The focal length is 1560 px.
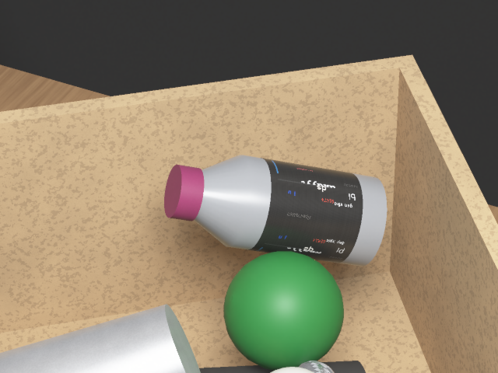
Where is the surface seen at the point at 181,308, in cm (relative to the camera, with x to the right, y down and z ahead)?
(-4.4, 8.0, 102.2)

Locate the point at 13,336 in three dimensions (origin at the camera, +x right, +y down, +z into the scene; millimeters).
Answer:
(-152, 97, 1005)

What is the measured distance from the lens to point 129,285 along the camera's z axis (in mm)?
1005

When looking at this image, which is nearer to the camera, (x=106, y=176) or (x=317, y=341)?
(x=317, y=341)

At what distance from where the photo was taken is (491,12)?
253.2 cm

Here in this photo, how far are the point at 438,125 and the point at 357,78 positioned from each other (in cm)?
6.8

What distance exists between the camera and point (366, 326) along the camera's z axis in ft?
3.296

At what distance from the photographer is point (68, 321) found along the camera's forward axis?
3.325 feet

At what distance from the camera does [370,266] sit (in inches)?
40.85

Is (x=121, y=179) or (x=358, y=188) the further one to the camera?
(x=121, y=179)

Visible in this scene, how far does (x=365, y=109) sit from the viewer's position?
952mm

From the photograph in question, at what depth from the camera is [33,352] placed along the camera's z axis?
72.2 cm

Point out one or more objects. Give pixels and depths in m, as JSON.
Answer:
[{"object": "bottle", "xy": [282, 207], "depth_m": 0.855}]

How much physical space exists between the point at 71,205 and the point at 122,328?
0.245 m

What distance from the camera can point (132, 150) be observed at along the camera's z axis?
936 mm

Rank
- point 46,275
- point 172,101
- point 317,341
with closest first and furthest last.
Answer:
point 317,341, point 172,101, point 46,275

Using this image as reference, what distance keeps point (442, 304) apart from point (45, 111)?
0.852 feet

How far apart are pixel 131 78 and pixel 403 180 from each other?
1480 millimetres
